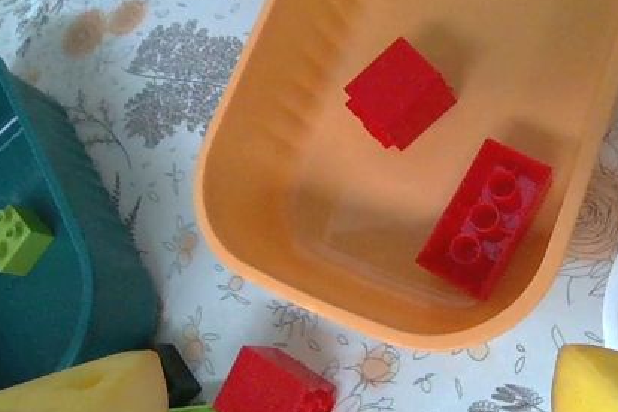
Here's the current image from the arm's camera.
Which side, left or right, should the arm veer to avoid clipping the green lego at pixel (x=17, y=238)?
right
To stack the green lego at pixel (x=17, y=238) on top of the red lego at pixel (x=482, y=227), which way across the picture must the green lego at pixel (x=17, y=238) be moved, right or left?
right
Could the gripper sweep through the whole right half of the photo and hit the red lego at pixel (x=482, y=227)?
yes
